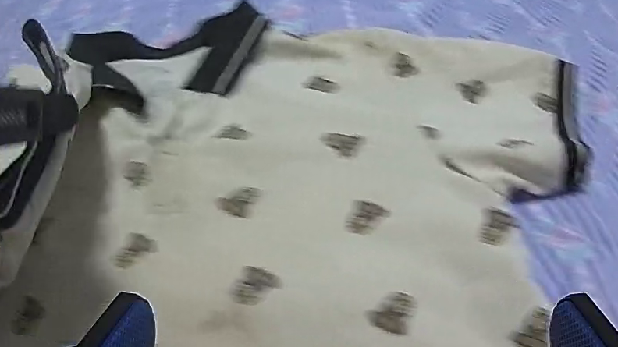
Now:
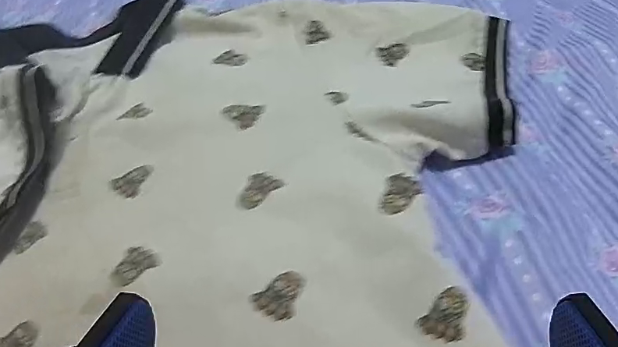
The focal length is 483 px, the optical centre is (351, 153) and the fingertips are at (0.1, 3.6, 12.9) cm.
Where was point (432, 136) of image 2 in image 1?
[516, 173]
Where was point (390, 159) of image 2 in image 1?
[483, 193]
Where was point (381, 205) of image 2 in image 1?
[479, 235]
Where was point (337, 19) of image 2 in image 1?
[423, 54]
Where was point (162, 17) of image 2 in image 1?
[252, 37]
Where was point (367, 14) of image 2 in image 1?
[449, 50]
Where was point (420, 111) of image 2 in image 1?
[506, 150]
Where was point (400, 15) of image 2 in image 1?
[479, 53]
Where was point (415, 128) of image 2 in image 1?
[502, 165]
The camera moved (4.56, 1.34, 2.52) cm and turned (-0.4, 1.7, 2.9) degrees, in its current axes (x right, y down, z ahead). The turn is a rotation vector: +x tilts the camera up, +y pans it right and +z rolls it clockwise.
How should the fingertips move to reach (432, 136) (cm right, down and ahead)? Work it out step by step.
Same point in image 1: (516, 173)
Lens distortion: too large to triangulate
Depth by eye ~ 24.1 cm
Right of the camera = (x - centre x) * depth / focal length = (432 - 351) * 24.1 / 483 = 4.0 cm
Down from the camera = (y - centre y) * depth / focal length = (136 - 153) * 24.1 / 483 = -0.8 cm
Offset = (right, down, depth) - fingertips = (4.0, -0.8, 24.1) - (0.1, 3.6, 12.9) = (3.9, -4.4, 11.2) cm
Is that point where the fingertips would close? no
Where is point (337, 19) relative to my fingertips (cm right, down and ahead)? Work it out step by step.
Same point in image 1: (423, 54)
Lens distortion: small
With the camera's turn undone = (423, 54) rotated by (0.4, -1.7, -2.9) degrees = (403, 48)
Parallax in x = 403 - 337 = 66 px
Pixels from centre = 403 - 351 = 52 px
Depth = (focal length * move right - pixels from centre * move ahead) / parallax = (483 * 4.56 - 52 * 2.52) / 66 = (2202.48 - 131.04) / 66 = 2071.44 / 66 = 31.4 cm
Right of the camera ~ -1.0 cm
Down from the camera ~ -9.0 cm
Offset = (right, down, depth) - fingertips = (-1.0, -9.0, 31.4) - (0.1, 3.6, 12.9) = (-1.1, -12.6, 18.5) cm
Is that point where the fingertips would close? no
